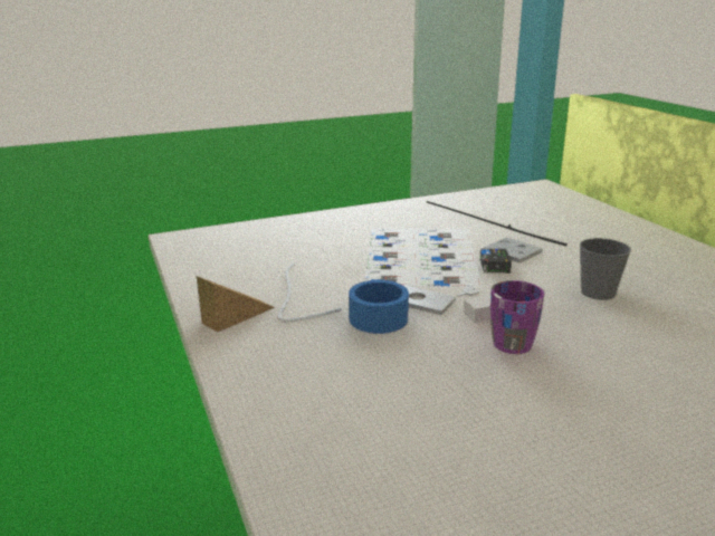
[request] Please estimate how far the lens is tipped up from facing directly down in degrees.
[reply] around 66°
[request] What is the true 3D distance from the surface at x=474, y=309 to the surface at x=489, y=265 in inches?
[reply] around 7.8 in
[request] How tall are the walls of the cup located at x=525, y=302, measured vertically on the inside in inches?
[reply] around 3.2 in
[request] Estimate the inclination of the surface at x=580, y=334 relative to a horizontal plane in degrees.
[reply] around 0°
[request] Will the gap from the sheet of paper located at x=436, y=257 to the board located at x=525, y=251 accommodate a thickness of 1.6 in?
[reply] no
